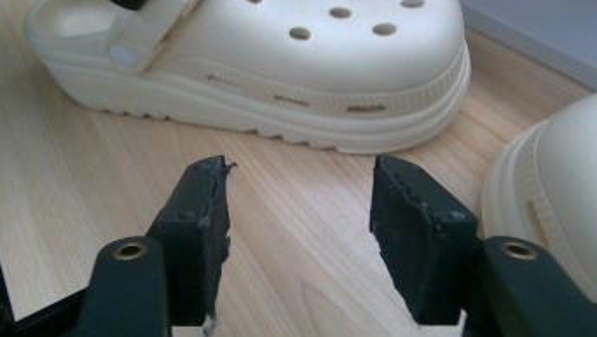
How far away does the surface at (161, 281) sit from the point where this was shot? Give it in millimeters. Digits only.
62
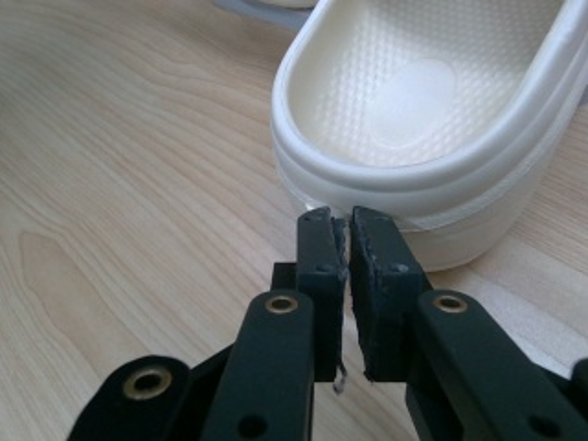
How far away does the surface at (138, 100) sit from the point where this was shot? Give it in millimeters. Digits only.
236
